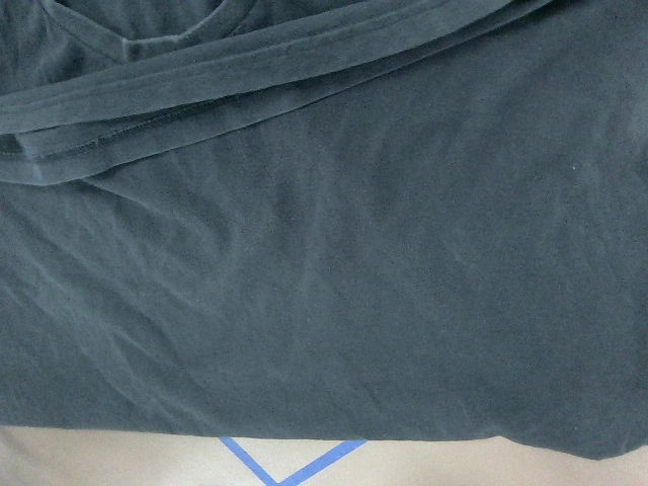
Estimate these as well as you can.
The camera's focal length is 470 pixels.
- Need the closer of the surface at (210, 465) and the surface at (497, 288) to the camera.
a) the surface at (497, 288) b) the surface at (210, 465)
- a
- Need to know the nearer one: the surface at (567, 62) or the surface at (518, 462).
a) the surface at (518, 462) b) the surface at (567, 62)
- b
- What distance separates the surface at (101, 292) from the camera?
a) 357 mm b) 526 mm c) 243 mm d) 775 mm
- a
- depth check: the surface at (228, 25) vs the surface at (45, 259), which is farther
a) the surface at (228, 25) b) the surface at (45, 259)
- b
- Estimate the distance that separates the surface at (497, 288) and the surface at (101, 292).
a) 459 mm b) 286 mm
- b
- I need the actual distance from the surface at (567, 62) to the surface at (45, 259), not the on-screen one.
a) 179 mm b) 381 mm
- b
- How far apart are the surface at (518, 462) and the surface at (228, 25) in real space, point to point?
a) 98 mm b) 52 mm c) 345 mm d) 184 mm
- c
